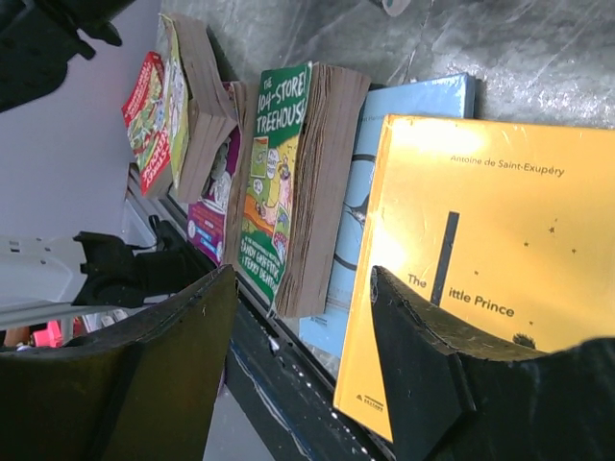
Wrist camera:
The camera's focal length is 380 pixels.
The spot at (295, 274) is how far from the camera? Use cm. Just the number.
30.2
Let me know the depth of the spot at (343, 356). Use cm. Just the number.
27.5
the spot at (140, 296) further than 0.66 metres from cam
no
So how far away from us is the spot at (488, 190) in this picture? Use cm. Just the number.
20.7
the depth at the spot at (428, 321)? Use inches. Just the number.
3.5
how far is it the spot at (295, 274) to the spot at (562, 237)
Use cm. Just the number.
18.3
